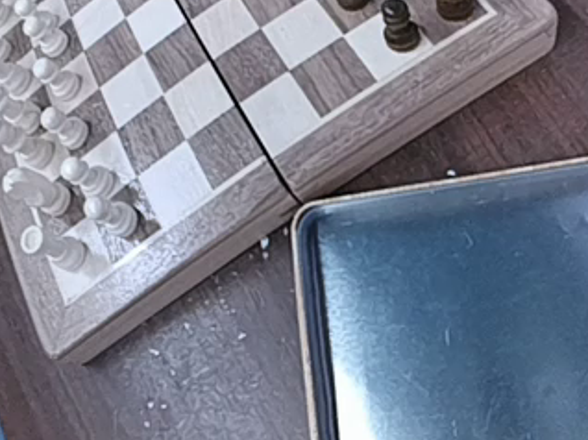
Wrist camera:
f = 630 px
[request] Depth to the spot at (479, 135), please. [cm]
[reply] The spot at (479, 135) sits about 27.3 cm away.
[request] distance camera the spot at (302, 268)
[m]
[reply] Somewhere near 0.272 m.
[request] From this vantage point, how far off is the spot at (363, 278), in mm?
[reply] Around 270 mm.
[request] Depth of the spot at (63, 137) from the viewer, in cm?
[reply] It's 30.4 cm away.
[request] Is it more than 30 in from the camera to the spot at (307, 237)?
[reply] no
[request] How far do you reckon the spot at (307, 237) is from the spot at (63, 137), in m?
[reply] Around 0.135 m, point to point.
